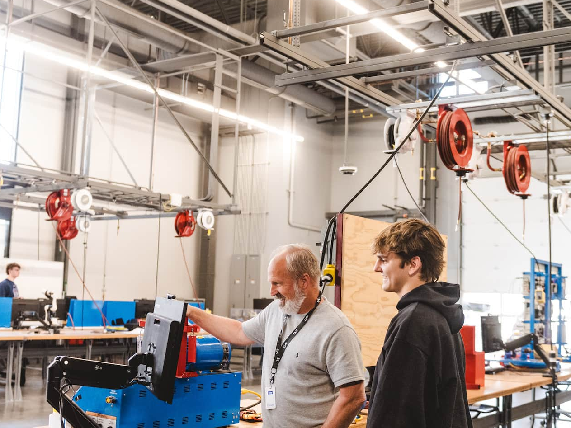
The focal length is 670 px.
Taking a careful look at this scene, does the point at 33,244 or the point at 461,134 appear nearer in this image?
the point at 461,134

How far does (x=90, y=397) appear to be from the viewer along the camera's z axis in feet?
8.88

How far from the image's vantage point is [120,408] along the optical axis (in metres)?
2.62

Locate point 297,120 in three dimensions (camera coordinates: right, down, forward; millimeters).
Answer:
(301, -2307, 16421)

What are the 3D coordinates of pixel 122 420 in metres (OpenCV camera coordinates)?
(-0.64, 0.82, 2.63)

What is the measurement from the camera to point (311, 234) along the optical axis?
16955 mm

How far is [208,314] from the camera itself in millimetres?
3041

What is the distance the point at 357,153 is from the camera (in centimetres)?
1699

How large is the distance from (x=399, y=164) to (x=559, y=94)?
3.82 metres

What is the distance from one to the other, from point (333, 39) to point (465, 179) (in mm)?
4293

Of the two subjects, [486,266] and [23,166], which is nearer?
[23,166]

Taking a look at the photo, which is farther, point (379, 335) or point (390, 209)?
point (390, 209)

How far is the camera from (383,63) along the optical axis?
4.20 m

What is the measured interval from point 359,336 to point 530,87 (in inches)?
90.0

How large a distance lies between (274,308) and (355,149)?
14474 millimetres

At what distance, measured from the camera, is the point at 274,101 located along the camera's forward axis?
1590cm

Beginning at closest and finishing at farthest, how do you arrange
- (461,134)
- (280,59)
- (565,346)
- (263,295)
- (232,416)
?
(232,416) → (461,134) → (565,346) → (280,59) → (263,295)

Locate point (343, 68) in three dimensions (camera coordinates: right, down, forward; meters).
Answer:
(0.38, -0.95, 4.33)

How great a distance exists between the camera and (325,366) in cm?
252

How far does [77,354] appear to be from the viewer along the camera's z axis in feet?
31.4

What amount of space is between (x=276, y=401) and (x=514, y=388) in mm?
3038

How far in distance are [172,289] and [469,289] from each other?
6875 mm

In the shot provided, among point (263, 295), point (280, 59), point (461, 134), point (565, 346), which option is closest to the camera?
point (461, 134)
